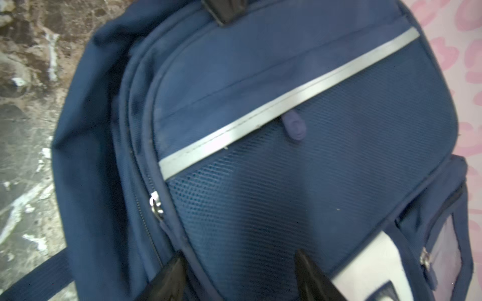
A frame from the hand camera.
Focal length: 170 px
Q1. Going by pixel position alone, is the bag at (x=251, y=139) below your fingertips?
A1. no

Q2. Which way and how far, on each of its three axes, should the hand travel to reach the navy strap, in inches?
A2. left by 5.5 in, down by 1.9 in, forward by 0.5 in

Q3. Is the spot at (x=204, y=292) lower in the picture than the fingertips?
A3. yes

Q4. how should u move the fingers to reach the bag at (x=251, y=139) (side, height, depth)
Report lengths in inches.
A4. right by 0.3 in, up by 2.0 in, forward by 1.0 in

